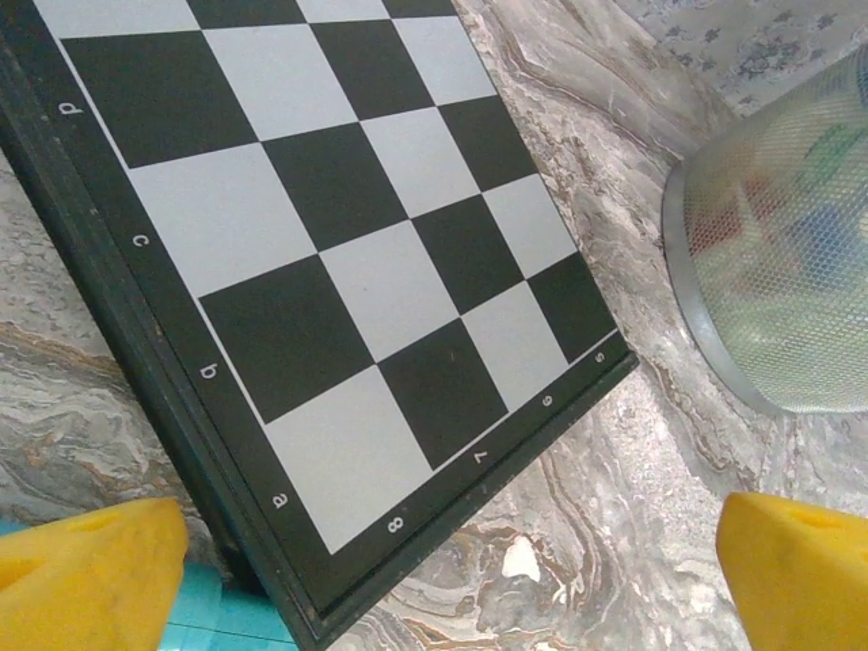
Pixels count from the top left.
Side of the black-and-white checkered board at (341, 259) with respect to the end effector: left or right?
Answer:
left
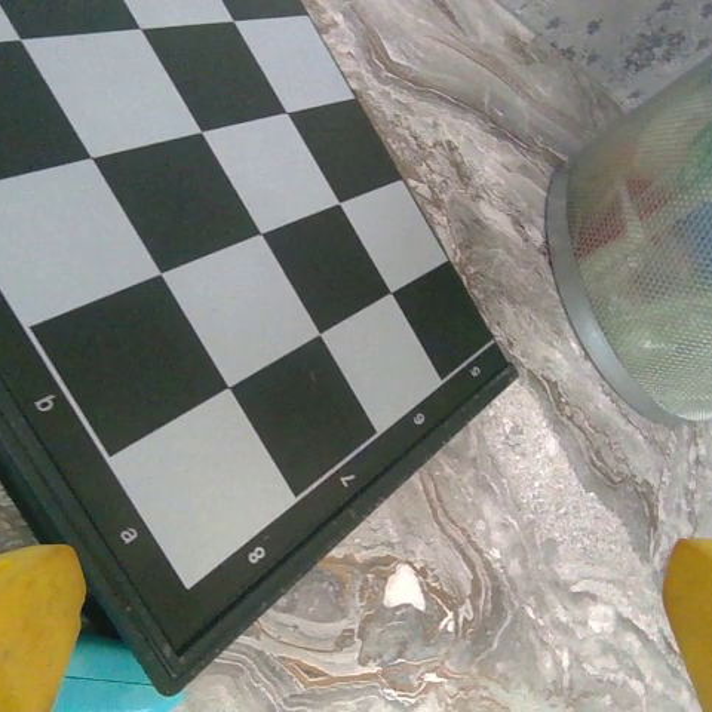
Side of the bin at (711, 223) with respect to the end effector: left or right?
Answer:
right
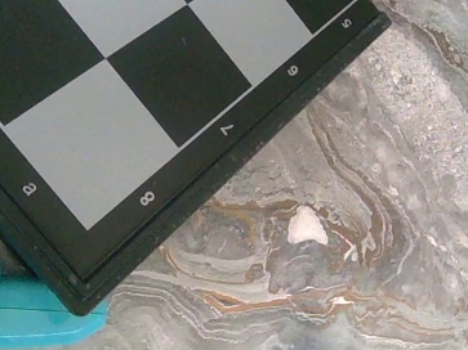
Side of the checkered board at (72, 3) with respect to the end effector: left or right?
Answer:
left
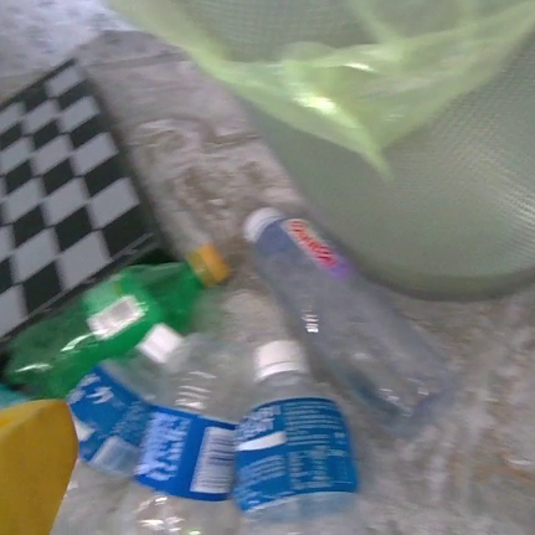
Side of the bin at (530, 163) with respect to the end effector: left or right?
Answer:
right
